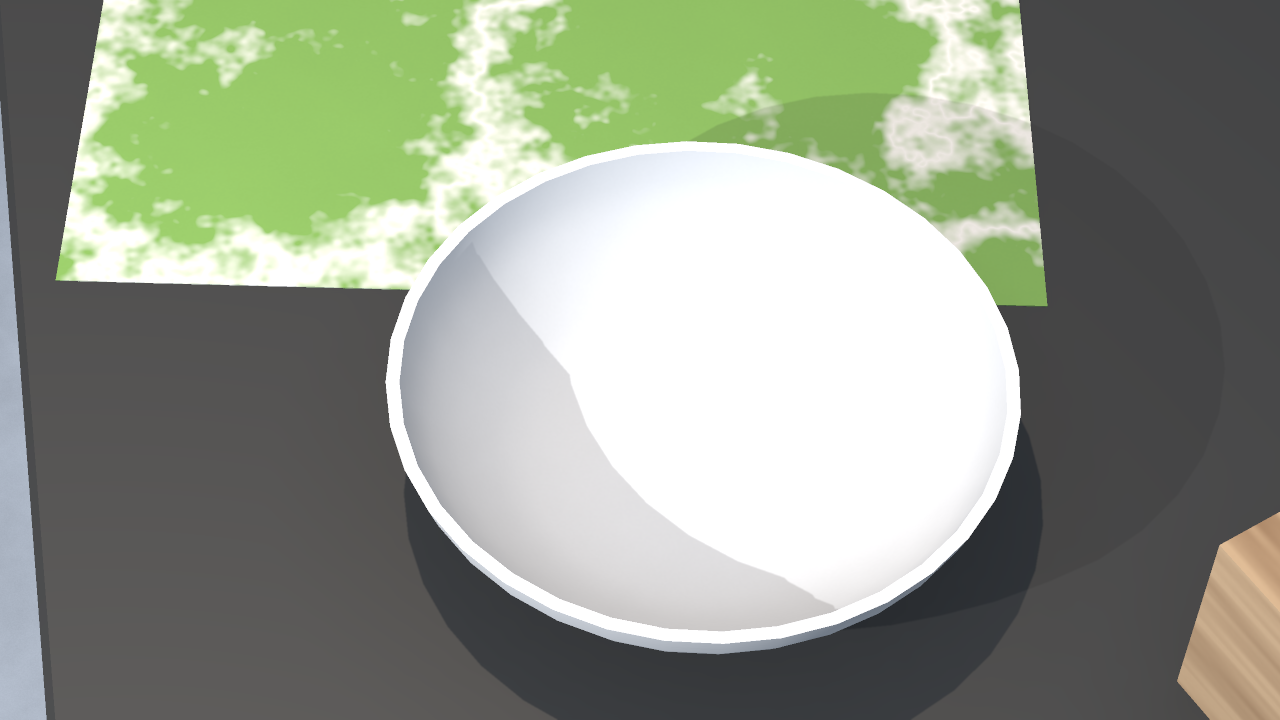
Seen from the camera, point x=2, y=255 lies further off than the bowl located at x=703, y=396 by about 1194 millimeters.
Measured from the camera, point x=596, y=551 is 665 millimeters away.
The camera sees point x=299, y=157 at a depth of 740 millimeters.
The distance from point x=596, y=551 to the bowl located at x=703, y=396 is 50 millimeters.
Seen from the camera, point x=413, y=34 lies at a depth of 767 millimeters.
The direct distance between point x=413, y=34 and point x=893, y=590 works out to 223 millimeters.
